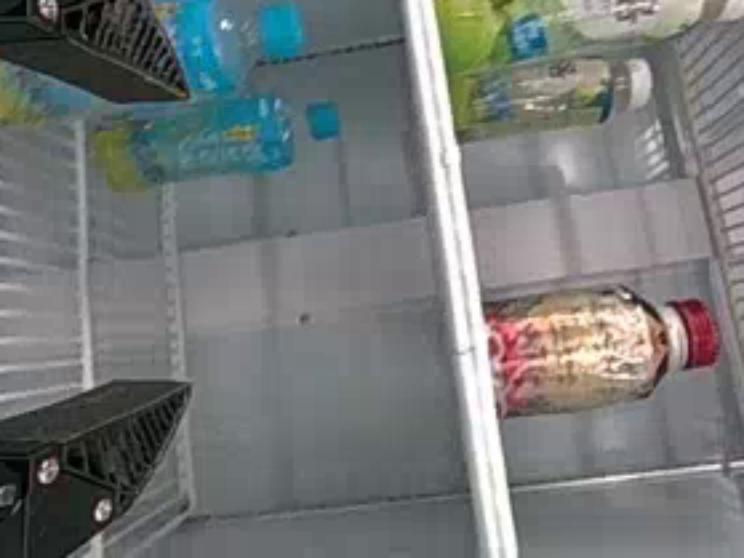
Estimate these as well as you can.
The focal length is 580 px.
| the bottle @ (585, 345)-the cap @ (278, 17) closer to camera | the bottle |
| the cap @ (278, 17) width, estimated | 1.0 in |
| estimated 3D distance, the cap @ (278, 17) to the bottle @ (585, 345) | 10.1 in |
